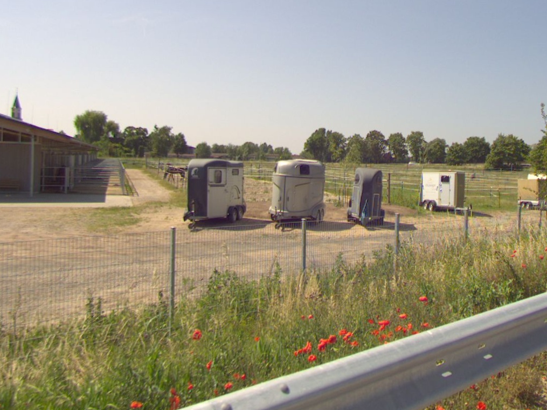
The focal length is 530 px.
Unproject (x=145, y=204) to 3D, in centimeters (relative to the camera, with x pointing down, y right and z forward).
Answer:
(-7, -703, 3066)

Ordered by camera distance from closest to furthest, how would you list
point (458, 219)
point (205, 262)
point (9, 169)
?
point (205, 262) < point (458, 219) < point (9, 169)

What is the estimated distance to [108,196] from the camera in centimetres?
3504

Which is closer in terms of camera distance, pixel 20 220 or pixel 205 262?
pixel 205 262

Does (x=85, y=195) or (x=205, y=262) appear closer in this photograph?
(x=205, y=262)

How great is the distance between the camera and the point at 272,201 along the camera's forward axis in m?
23.8

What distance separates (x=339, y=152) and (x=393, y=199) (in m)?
8.85

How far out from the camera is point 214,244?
1849 centimetres

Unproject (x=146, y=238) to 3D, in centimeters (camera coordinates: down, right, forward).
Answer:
(111, -438, 1948)

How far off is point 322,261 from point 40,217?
14.9 m

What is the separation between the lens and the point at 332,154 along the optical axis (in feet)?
100

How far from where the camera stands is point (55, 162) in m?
38.4

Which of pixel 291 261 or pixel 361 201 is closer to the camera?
pixel 291 261

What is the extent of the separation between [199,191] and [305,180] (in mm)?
4562

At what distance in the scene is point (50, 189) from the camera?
126 ft

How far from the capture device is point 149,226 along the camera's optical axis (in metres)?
22.9

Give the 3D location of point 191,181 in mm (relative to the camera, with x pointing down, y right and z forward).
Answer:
(-948, -3302, 22477)

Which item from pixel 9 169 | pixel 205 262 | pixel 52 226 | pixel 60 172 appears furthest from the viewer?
pixel 60 172

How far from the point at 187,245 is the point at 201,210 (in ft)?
14.3

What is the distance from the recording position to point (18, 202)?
99.8 feet

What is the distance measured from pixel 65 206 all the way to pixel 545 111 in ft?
76.8

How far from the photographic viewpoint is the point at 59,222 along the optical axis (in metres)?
23.5

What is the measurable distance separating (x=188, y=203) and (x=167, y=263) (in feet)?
24.6
